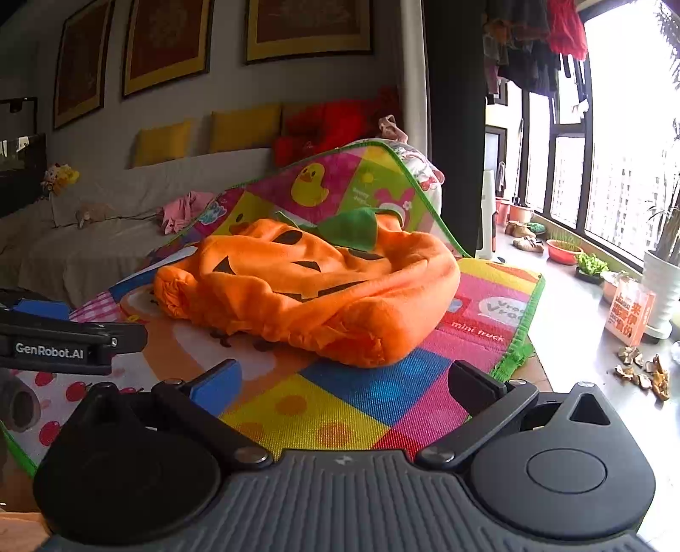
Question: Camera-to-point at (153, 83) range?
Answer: About 1448 millimetres.

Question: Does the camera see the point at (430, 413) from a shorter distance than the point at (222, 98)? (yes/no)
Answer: Yes.

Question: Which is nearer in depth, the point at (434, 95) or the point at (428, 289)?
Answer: The point at (428, 289).

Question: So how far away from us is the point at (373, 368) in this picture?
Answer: About 261 millimetres.

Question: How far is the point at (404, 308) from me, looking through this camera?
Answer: About 246 millimetres.

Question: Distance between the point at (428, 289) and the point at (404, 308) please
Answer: About 46 millimetres.

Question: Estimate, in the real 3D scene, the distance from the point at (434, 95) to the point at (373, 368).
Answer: About 1321 millimetres.

